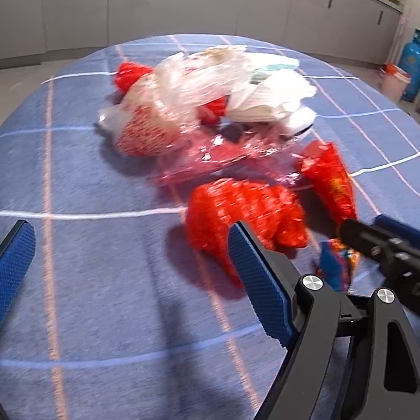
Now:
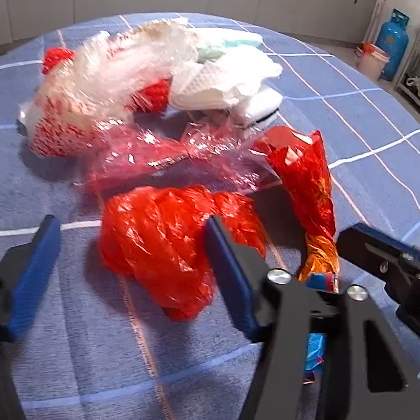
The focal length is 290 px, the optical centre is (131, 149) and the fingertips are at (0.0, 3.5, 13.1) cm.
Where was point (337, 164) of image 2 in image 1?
[360, 172]
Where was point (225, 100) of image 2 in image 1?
[274, 115]
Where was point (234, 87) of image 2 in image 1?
[281, 105]
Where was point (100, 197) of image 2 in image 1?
[174, 189]
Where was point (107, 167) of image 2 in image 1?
[184, 164]
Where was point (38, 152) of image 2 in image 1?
[121, 150]
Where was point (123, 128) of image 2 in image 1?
[198, 132]
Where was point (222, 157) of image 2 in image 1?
[272, 158]
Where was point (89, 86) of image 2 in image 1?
[171, 97]
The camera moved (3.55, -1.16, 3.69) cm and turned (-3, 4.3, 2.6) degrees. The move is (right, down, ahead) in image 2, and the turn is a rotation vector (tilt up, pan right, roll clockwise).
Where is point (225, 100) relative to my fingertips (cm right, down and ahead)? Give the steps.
In image 1: (274, 115)
Lens distortion: too large to triangulate
Depth ≈ 18.4 cm
Right of the camera ≈ 6.3 cm
Down from the camera ≈ -3.2 cm
From the fingertips = (right, down, depth) - fingertips = (6.3, -3.2, 18.4) - (0.0, 3.5, 13.1) = (6.3, -6.7, 5.3) cm
Between the fingers? no
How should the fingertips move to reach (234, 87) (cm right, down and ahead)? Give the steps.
In image 1: (281, 105)
Lens distortion: too large to triangulate
Depth ≈ 18.8 cm
Right of the camera ≈ 7.1 cm
Down from the camera ≈ -4.2 cm
From the fingertips = (right, down, depth) - fingertips = (7.1, -4.2, 18.8) - (0.0, 3.5, 13.1) = (7.1, -7.7, 5.7) cm
Between the fingers? no
